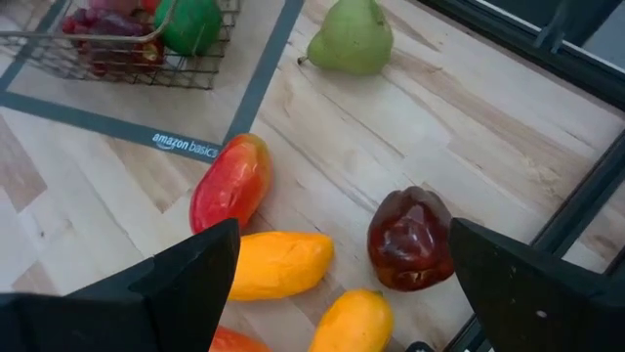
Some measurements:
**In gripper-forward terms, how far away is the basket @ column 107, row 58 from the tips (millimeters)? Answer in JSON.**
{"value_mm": 323}

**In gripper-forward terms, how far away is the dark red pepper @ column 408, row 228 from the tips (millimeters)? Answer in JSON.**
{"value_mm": 118}

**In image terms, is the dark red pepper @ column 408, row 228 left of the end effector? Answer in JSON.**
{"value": false}

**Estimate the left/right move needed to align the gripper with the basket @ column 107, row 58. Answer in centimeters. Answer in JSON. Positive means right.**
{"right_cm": -27.0}

